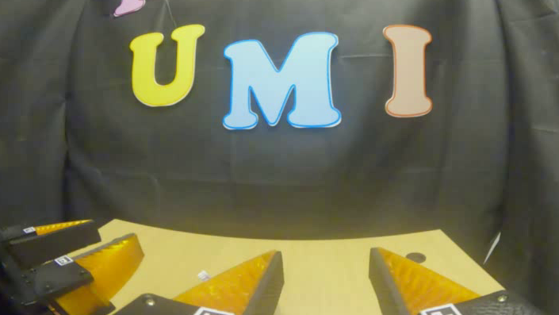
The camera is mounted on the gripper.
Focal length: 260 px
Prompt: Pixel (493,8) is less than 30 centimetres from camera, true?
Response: no

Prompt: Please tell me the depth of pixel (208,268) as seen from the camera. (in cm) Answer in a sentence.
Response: Pixel (208,268) has a depth from the camera of 58.0 centimetres.

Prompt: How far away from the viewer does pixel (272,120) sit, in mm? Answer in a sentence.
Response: The distance between the lens and pixel (272,120) is 745 millimetres.

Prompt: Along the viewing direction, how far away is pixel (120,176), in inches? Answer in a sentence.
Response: In camera coordinates, pixel (120,176) has a depth of 34.2 inches.

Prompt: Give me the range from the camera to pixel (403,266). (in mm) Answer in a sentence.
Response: The depth of pixel (403,266) is 112 millimetres.

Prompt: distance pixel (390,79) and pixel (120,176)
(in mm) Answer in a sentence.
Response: The vector from pixel (390,79) to pixel (120,176) has a length of 1030 millimetres.

